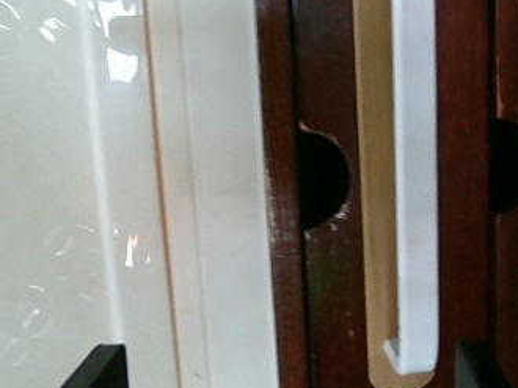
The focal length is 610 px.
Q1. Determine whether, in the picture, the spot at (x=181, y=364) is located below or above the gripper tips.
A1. The spot at (x=181, y=364) appears below the gripper tips in the picture.

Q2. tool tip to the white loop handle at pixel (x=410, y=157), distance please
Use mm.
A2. 80 millimetres, roughly.

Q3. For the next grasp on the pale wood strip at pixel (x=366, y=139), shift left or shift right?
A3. That's right.

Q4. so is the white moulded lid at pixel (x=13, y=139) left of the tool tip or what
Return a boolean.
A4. True

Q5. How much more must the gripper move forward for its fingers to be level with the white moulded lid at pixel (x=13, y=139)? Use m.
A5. Around 0.072 metres forward.

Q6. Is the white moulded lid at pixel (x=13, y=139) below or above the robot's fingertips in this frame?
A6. The white moulded lid at pixel (x=13, y=139) appears above the robot's fingertips in the frame.

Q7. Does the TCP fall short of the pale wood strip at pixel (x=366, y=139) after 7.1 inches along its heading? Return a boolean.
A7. False

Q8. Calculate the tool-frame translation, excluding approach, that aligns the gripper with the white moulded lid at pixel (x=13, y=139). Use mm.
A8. It's 107 millimetres left and 38 millimetres up in the gripper's frame.

